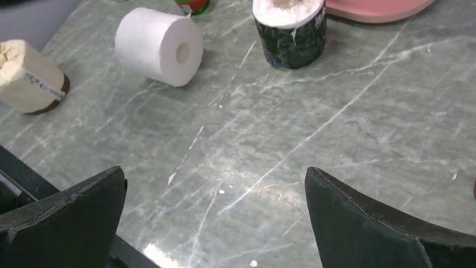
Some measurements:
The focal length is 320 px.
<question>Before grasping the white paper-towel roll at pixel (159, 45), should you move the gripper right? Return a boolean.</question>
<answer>False</answer>
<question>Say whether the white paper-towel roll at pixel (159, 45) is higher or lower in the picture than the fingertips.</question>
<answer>Higher.</answer>
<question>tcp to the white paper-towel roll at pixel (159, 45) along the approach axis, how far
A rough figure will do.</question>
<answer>32 centimetres.</answer>
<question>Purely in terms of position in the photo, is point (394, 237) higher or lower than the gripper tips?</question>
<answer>Lower.</answer>
